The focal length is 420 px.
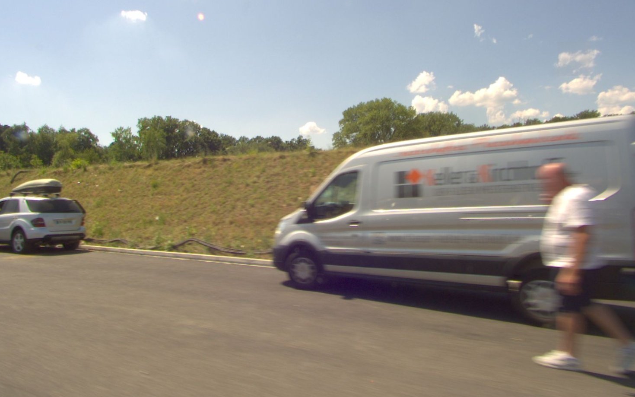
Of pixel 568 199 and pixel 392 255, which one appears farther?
pixel 392 255

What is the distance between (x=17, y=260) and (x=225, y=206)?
21.4 ft

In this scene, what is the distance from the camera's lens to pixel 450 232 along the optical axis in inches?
241

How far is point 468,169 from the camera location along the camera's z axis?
5.99 metres

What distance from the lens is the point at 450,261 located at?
6037mm

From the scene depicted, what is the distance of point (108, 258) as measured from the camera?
1149 centimetres

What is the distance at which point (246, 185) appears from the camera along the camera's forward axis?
16.1 metres

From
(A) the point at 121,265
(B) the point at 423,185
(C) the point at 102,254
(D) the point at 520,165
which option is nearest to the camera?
(D) the point at 520,165

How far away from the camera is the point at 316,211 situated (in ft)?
24.9

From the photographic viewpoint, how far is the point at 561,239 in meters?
3.99

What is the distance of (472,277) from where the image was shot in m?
5.92

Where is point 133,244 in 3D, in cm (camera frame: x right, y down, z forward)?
(-595, 144, 1326)

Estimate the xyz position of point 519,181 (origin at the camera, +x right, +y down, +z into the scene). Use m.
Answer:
(2.55, -0.21, 5.60)

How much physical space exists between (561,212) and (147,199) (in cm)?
1660

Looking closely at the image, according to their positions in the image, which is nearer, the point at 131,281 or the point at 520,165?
the point at 520,165

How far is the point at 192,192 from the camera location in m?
17.0

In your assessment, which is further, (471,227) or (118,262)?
(118,262)

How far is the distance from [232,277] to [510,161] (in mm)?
5608

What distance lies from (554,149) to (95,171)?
2288cm

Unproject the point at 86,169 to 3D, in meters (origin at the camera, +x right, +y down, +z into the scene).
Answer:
(-13.23, -1.56, 23.30)

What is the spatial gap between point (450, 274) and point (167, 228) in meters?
11.5

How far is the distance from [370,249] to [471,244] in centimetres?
151

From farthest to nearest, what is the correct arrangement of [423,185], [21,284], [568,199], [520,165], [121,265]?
[121,265] > [21,284] > [423,185] > [520,165] > [568,199]
